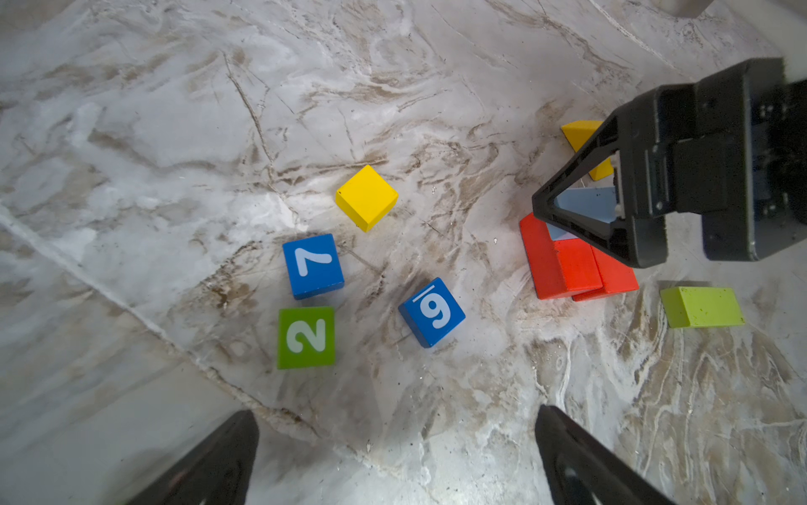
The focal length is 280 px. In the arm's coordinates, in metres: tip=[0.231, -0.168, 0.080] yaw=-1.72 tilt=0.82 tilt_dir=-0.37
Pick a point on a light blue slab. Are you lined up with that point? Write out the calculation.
Light blue slab: at (592, 202)
Spot straight below the gripper: (365, 404)
Error right in the picture ≈ 0.140 m
Error up in the picture ≈ 0.115 m
Picture right, in the arm's axes = (cos(yaw), sin(yaw)) = (cos(-1.72), sin(-1.72)) = (-0.149, -0.989)
Picture up, in the arm's axes = (-sin(yaw), cos(yaw)) = (0.989, -0.149)
Move = error right × picture right + error up × picture up = 0.140 × (-0.149, -0.989) + 0.115 × (0.989, -0.149) = (0.093, -0.156) m
Goal = tip + move = (0.231, -0.168) + (0.093, -0.156) = (0.324, -0.324) m
Length of the move = √(0.093² + (-0.156)²) = 0.182 m
Lined up (within 0.02 m)? 0.182 ≥ 0.02, so no
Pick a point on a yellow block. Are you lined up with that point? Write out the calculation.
Yellow block: at (578, 130)
Spot straight below the gripper: (365, 404)
Error right in the picture ≈ 0.181 m
Error up in the picture ≈ 0.206 m
Picture right, in the arm's axes = (cos(yaw), sin(yaw)) = (cos(-1.72), sin(-1.72)) = (-0.149, -0.989)
Picture up, in the arm's axes = (-sin(yaw), cos(yaw)) = (0.989, -0.149)
Move = error right × picture right + error up × picture up = 0.181 × (-0.149, -0.989) + 0.206 × (0.989, -0.149) = (0.177, -0.210) m
Goal = tip + move = (0.231, -0.168) + (0.177, -0.210) = (0.408, -0.378) m
Length of the move = √(0.177² + (-0.210)²) = 0.275 m
Lined up (within 0.02 m)? 0.275 ≥ 0.02, so no
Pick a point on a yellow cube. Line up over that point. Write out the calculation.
Yellow cube: at (365, 197)
Spot straight below the gripper: (365, 404)
Error right in the picture ≈ -0.007 m
Error up in the picture ≈ 0.117 m
Picture right, in the arm's axes = (cos(yaw), sin(yaw)) = (cos(-1.72), sin(-1.72)) = (-0.149, -0.989)
Picture up, in the arm's axes = (-sin(yaw), cos(yaw)) = (0.989, -0.149)
Move = error right × picture right + error up × picture up = -0.007 × (-0.149, -0.989) + 0.117 × (0.989, -0.149) = (0.117, -0.011) m
Goal = tip + move = (0.231, -0.168) + (0.117, -0.011) = (0.348, -0.179) m
Length of the move = √(0.117² + (-0.011)²) = 0.118 m
Lined up to begin with (within 0.02 m)? 0.118 ≥ 0.02, so no
